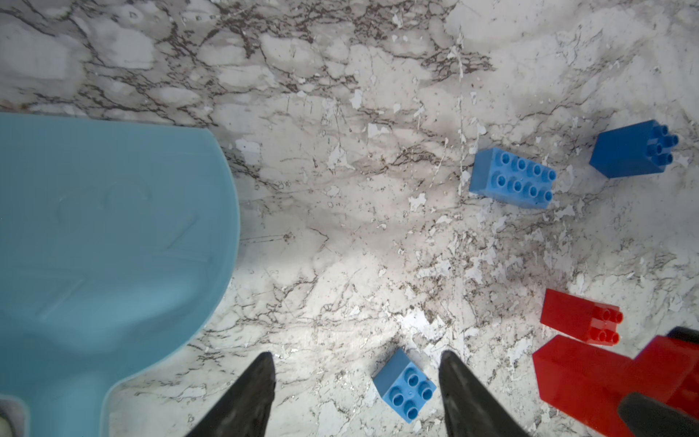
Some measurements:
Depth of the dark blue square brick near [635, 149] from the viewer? about 20.5 cm
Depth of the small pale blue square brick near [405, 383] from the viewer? about 17.7 cm
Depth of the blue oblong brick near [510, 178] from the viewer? about 19.2 cm
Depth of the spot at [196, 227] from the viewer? about 14.9 cm
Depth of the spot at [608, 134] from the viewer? about 23.2 cm
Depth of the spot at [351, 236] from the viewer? about 18.2 cm
